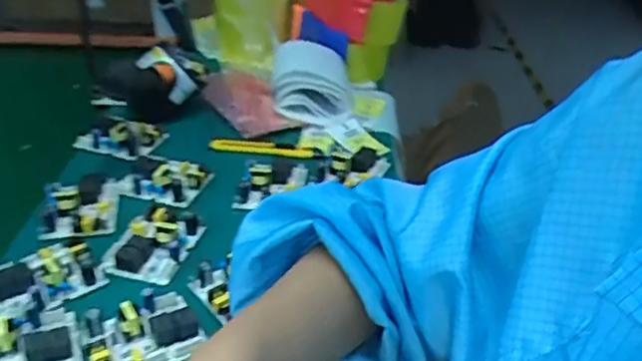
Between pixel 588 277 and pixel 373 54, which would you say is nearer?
pixel 588 277

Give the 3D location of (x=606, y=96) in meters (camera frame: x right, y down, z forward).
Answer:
(0.140, -0.041, 0.305)

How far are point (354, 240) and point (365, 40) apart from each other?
1.642ft

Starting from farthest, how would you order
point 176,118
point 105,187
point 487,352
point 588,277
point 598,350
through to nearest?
point 176,118 → point 105,187 → point 487,352 → point 588,277 → point 598,350

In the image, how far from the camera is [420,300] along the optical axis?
39.6cm

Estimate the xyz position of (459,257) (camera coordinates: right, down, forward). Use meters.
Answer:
(0.082, 0.046, 0.369)

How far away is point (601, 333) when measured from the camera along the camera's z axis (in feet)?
0.826

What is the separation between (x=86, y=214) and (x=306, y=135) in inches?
10.89

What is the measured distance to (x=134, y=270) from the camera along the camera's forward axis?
525 mm

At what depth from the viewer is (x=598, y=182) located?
294mm

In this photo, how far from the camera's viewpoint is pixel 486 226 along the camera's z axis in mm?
372

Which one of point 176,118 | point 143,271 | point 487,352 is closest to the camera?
point 487,352

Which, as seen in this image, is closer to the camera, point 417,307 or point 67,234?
point 417,307

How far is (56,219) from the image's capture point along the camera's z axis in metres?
0.573

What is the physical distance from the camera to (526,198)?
1.139 ft

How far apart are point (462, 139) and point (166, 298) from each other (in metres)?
1.146

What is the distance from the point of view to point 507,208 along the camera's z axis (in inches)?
14.25

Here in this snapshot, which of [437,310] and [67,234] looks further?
[67,234]

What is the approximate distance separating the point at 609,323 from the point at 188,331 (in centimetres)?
30.2

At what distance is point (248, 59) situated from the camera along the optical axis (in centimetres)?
92.0

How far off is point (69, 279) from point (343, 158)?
0.302 metres

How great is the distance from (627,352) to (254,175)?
0.429 metres

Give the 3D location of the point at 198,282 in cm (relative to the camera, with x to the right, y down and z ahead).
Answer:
(-10.1, 8.5, 51.4)
